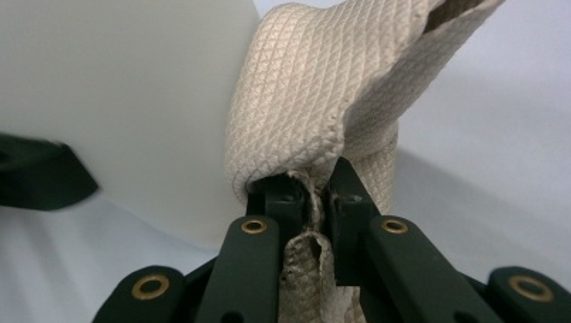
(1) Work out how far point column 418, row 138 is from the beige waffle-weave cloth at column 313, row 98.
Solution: 3.3 in
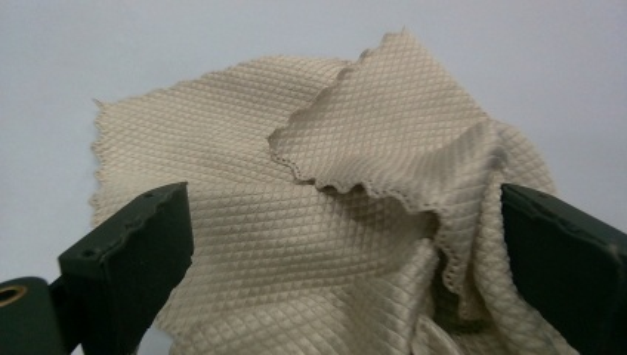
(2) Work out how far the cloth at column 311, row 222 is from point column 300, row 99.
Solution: 2.3 in
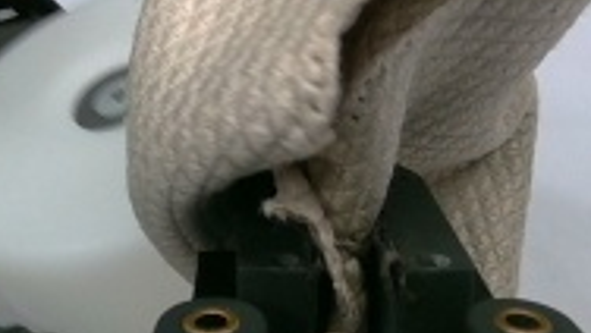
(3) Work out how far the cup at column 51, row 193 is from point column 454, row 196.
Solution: 2.8 in
